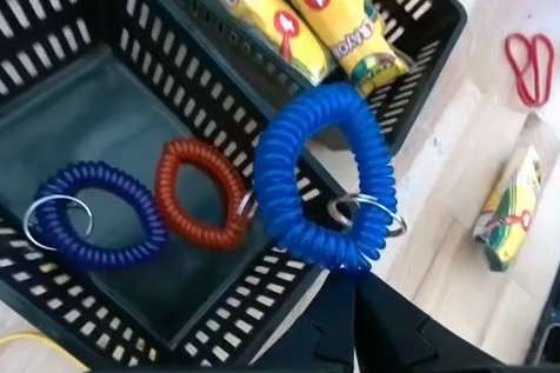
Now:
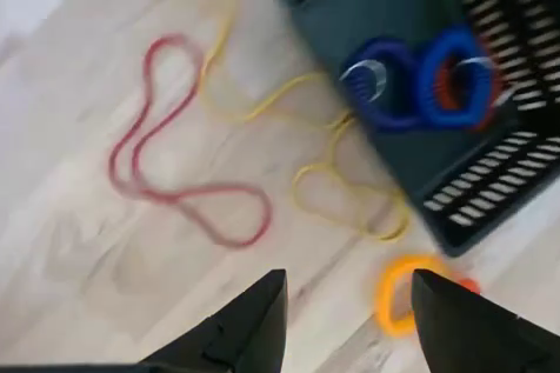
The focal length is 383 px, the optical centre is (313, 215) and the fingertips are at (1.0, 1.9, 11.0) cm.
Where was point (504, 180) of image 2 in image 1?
[258, 302]
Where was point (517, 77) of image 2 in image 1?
[247, 174]
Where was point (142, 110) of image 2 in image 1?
out of view
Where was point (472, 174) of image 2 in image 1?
[233, 299]
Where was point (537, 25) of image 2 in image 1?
[236, 117]
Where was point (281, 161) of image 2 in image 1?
out of view
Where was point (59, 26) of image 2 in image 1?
out of view
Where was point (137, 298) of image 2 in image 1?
out of view
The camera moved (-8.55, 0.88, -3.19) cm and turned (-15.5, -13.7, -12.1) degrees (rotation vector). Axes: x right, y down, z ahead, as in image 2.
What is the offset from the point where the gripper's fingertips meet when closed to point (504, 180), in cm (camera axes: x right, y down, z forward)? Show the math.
Same point in image 1: (258, 302)
Lens distortion: small
With the camera's turn undone = (258, 302) rotated by (15.5, 13.7, 12.1) degrees = (344, 193)
Disparity in x = 344 − 504 = -160 px
Pixels from centre = 344 − 313 = 31 px
Depth = (focal length × move right − pixels from centre × move ahead) / disparity = (383 × (-8.55) − 31 × (-3.19)) / (-160) = (-3274.65 − (-98.89)) / (-160) = -3175.76 / (-160) = 19.8 cm
Right of the camera = (x − centre x) × depth / focal length = (504 − 313) × 19.8 / 383 = 9.9 cm
Down from the camera = (y − centre y) × depth / focal length = (180 − 215) × 19.8 / 383 = -1.8 cm
From the fingertips = (right, down, depth) − fingertips = (9.9, -1.8, 19.8) − (1.0, 1.9, 11.0) = (8.9, -3.7, 8.8) cm
Between the fingers? no
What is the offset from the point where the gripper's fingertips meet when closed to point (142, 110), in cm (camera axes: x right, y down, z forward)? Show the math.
Same point in image 1: out of view, so can't triangulate
Depth by eye ≈ 19.1 cm
Right of the camera = (x − centre x) × depth / focal length = (142 − 313) × 19.1 / 383 = -8.5 cm
Down from the camera = (y − centre y) × depth / focal length = (110 − 215) × 19.1 / 383 = -5.2 cm
From the fingertips = (right, down, depth) − fingertips = (-8.5, -5.2, 19.1) − (1.0, 1.9, 11.0) = (-9.5, -7.1, 8.1) cm
Between the fingers? no
